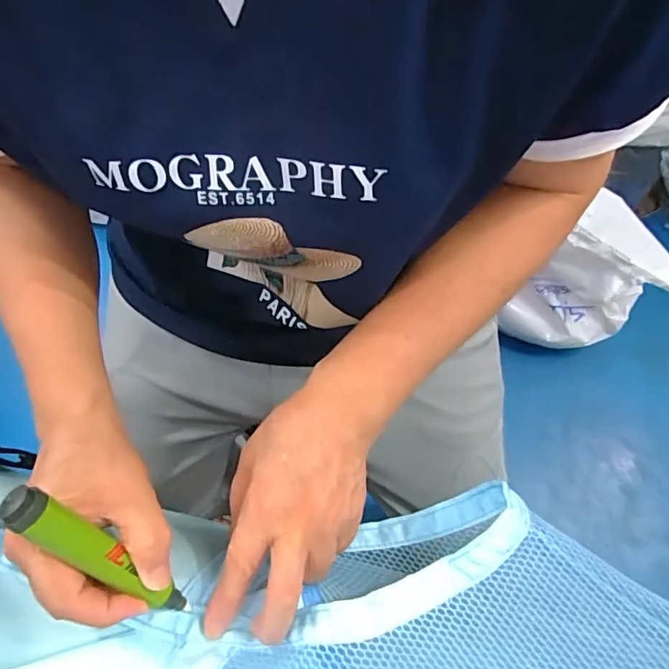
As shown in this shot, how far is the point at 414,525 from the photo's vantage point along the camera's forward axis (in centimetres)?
34.6

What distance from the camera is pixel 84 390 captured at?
0.956 feet

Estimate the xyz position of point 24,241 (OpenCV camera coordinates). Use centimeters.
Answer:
(-18.4, -5.5, 30.8)

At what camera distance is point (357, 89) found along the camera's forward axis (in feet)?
0.684

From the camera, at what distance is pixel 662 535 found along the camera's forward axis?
0.934 m

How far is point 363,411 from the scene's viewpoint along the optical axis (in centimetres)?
30.1

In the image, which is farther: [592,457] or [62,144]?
[592,457]

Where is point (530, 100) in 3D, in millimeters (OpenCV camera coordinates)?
(82, -98, 220)

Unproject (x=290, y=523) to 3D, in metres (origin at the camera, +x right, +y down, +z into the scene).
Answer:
(-0.023, 0.100, 0.276)

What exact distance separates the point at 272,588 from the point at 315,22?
25.7cm

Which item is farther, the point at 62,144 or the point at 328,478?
the point at 328,478

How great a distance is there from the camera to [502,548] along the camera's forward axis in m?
0.286

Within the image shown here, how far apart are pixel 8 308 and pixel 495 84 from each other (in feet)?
0.954

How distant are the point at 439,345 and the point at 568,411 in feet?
2.702

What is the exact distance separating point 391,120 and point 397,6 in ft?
0.132

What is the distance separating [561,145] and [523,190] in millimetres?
49

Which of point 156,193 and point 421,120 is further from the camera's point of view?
point 156,193

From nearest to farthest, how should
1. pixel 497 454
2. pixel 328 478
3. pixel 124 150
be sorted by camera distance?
pixel 124 150
pixel 328 478
pixel 497 454

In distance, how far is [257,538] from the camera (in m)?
0.278

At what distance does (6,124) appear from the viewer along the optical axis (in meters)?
0.242

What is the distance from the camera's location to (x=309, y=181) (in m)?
0.239

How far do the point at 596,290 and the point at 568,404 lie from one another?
26.3 cm

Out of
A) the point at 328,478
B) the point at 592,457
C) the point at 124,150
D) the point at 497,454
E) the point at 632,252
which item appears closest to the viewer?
the point at 124,150
